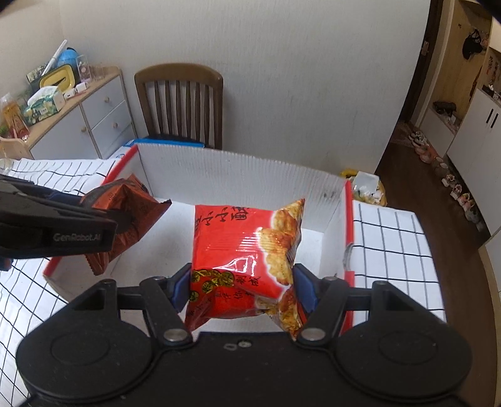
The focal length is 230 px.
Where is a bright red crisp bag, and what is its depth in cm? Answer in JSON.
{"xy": [241, 254], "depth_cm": 12.1}
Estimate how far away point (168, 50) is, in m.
0.756
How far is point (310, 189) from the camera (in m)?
0.272
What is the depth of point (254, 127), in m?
1.017
